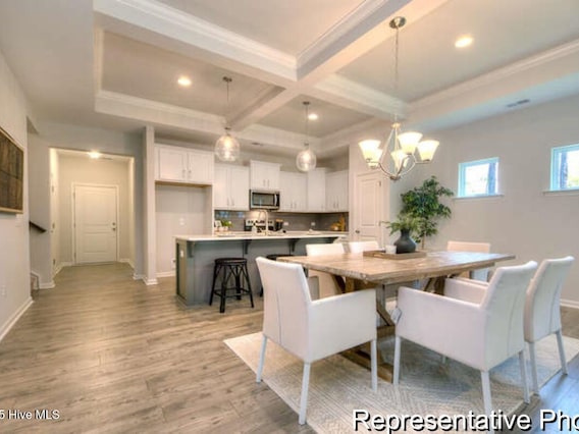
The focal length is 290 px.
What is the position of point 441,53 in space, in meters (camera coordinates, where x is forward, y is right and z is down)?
(3.27, 1.73, -1.86)

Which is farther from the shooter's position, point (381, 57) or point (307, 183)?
point (307, 183)

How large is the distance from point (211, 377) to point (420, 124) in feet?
15.4

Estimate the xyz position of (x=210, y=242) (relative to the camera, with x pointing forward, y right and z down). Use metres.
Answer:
(4.08, -1.11, 0.36)

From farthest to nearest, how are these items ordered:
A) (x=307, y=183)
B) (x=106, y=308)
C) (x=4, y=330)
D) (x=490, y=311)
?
(x=307, y=183)
(x=106, y=308)
(x=4, y=330)
(x=490, y=311)

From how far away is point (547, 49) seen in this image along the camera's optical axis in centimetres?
318

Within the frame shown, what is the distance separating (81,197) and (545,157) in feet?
31.6

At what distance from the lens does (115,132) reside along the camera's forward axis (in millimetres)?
5288

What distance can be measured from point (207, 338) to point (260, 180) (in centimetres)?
410

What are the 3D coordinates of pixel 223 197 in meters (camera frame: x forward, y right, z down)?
(6.00, -1.35, -0.41)

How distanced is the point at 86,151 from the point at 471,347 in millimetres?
5984

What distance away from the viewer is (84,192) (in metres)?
7.61

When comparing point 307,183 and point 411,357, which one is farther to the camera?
point 307,183

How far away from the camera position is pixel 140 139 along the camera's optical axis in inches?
217

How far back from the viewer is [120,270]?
6.61m

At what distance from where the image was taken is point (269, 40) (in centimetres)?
304

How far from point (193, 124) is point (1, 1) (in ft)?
9.74

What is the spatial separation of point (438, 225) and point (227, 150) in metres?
3.89

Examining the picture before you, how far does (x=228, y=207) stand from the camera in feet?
19.9

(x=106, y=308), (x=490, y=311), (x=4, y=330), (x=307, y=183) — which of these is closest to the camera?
(x=490, y=311)

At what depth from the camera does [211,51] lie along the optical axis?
2.88m

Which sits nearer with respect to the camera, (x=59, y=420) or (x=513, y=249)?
(x=59, y=420)

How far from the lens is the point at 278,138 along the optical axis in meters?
6.10
